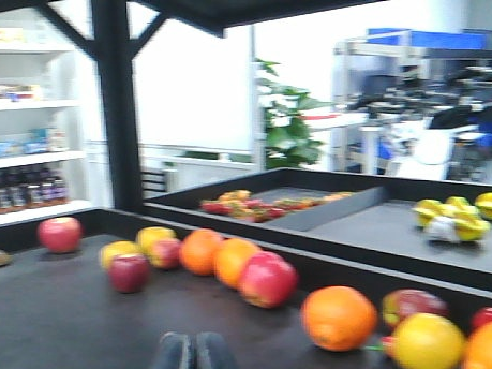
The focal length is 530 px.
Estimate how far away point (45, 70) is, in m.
3.260
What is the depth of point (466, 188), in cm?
152.3
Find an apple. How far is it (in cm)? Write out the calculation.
Pixel: (269, 279)
Endpoints: (246, 301), (285, 261)
Span in pixels = √((285 − 246)² + (301 − 261)²) = 56 px
Physical span ≈ 9.5 cm
Distance from the camera = focal length × physical span / span in pixels = 530 × 9.5 / 56 = 89.9 cm
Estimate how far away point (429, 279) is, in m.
0.827
